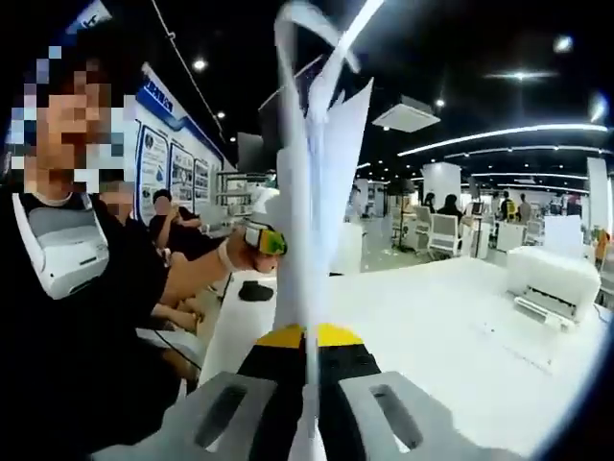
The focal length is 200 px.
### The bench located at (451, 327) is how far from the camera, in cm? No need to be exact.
The depth is 35cm.

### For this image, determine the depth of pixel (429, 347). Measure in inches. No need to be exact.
Close to 12in.

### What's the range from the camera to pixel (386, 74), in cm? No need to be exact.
The depth is 196cm.

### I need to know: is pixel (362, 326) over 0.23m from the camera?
Yes.

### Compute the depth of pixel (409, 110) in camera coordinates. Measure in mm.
Its depth is about 2457mm.

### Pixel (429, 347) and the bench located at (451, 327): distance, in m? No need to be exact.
Around 0.11m.

